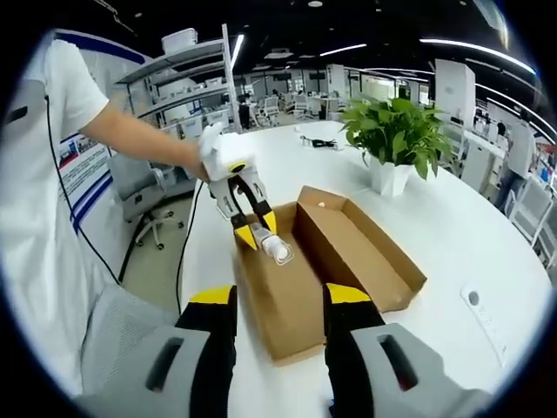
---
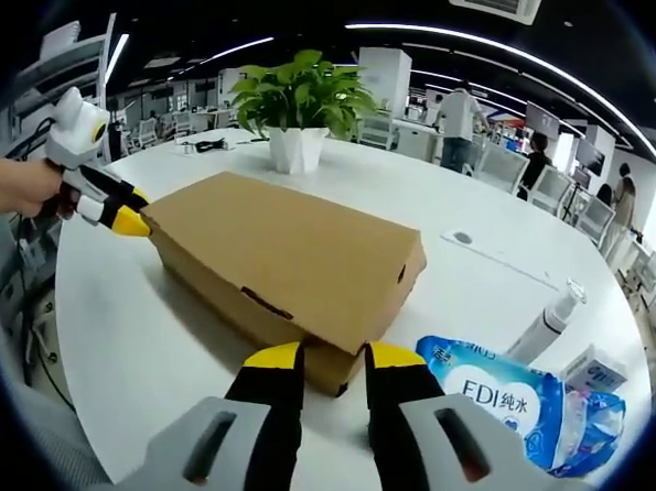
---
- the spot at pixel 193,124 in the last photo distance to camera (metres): 4.489
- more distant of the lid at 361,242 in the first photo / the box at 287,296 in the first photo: lid
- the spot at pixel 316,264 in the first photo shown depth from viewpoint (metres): 0.368
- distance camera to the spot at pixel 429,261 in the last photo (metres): 0.332
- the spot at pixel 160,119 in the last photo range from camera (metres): 4.147
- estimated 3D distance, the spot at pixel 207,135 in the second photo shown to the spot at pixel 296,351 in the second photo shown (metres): 1.504
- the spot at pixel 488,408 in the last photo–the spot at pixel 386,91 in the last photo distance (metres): 5.894
